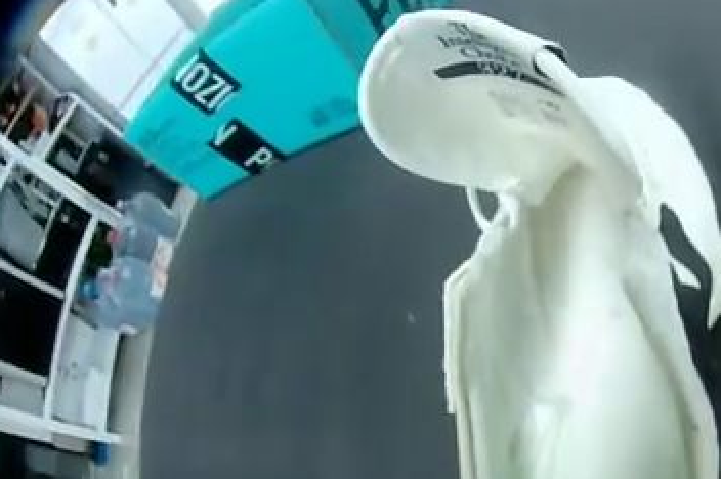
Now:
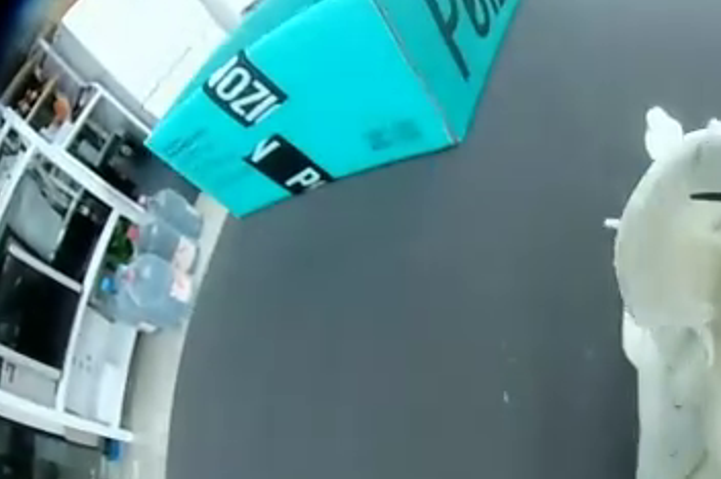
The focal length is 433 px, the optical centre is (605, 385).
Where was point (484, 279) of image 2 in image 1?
[400, 224]
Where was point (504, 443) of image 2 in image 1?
[408, 360]
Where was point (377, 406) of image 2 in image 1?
[309, 342]
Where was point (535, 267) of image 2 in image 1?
[442, 209]
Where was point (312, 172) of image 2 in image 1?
[266, 152]
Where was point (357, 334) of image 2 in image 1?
[297, 284]
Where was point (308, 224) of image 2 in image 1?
[265, 200]
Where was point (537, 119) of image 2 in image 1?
hidden
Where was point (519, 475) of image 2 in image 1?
[418, 388]
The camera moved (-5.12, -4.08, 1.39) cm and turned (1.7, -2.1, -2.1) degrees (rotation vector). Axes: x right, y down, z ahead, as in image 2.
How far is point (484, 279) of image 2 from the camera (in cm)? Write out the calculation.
Match in image 1: (400, 224)
Lens distortion: too large to triangulate
Estimated depth ≈ 24.4 cm
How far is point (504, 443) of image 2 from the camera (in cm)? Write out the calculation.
Match in image 1: (408, 360)
Lens distortion: too large to triangulate
Estimated depth ≈ 21.8 cm
